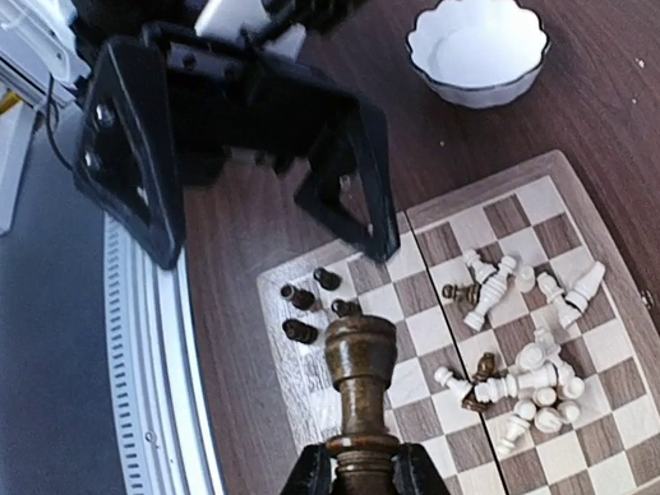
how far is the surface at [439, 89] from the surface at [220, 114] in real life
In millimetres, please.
Estimated: 261 millimetres.
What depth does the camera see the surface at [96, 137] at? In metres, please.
It's 0.14 metres away.
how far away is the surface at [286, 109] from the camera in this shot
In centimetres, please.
Approximately 19 centimetres.
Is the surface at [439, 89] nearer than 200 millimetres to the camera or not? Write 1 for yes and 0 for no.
0
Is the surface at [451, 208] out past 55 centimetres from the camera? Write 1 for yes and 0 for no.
0
